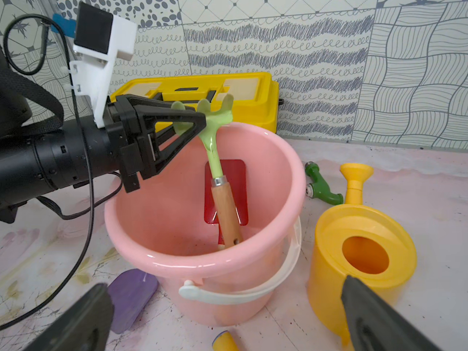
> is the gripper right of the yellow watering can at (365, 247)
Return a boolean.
False
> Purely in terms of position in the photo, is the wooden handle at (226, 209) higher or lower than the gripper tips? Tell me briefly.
In the photo, the wooden handle at (226, 209) appears higher than the gripper tips.
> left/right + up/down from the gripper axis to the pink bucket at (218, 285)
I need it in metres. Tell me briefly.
The gripper should go 0.006 metres left and 0.098 metres down.
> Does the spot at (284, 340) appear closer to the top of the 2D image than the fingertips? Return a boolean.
False.
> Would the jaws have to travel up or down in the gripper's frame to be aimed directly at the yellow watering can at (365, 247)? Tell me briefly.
Move down.
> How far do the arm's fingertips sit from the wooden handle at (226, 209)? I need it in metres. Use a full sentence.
The gap between the jaw tips and the wooden handle at (226, 209) is about 0.206 metres.
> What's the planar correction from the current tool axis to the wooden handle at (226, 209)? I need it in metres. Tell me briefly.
Move 0.001 metres right and 0.102 metres down.
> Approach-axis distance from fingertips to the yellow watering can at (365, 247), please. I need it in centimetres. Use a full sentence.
Projected onto the approach axis, the distance from the fingertips to the yellow watering can at (365, 247) comes to 13.4 centimetres.
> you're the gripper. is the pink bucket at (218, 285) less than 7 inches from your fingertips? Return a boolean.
True
